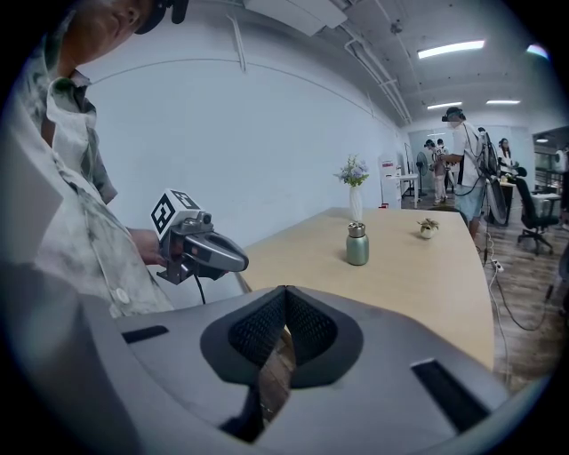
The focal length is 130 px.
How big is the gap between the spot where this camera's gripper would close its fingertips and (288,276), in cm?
39.9

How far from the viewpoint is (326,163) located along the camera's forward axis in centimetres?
127.5

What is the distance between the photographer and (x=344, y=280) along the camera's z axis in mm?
386

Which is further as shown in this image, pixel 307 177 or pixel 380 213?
pixel 307 177

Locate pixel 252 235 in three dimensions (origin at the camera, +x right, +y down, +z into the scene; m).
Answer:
(-0.230, 0.086, 0.899)

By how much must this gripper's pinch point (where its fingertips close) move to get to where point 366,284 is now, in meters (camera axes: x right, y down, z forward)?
(0.242, 0.128, 0.234)

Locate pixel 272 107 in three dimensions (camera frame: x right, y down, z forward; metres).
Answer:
(-0.114, -0.940, 0.882)

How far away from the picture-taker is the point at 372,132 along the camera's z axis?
2003mm

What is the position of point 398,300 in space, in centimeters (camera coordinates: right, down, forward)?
(28.1, 19.5, 25.1)

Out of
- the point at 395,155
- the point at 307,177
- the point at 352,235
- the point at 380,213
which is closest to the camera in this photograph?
the point at 352,235

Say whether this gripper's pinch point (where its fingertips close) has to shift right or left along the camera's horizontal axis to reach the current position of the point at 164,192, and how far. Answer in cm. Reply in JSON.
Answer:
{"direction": "left", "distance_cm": 19.9}

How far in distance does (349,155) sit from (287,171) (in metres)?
1.067

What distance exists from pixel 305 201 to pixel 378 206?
1.945 m

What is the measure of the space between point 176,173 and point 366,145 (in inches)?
99.47

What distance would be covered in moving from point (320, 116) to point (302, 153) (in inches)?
23.15

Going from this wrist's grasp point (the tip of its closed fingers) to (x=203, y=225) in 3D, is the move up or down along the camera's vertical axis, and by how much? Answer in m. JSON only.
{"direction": "up", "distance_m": 0.049}

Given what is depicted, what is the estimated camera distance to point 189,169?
64.1 cm

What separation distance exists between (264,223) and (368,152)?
7.050ft

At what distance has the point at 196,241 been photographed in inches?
7.13

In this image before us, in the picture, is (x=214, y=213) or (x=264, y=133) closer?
(x=214, y=213)

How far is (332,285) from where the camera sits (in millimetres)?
379

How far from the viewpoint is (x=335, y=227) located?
0.794 metres

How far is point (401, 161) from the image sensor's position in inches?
134.94

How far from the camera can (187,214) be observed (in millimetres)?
198

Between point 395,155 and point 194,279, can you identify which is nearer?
point 194,279

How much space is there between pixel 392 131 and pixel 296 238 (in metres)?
4.785

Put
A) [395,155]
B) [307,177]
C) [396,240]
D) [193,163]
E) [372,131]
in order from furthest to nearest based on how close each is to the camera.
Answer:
[395,155], [372,131], [307,177], [193,163], [396,240]
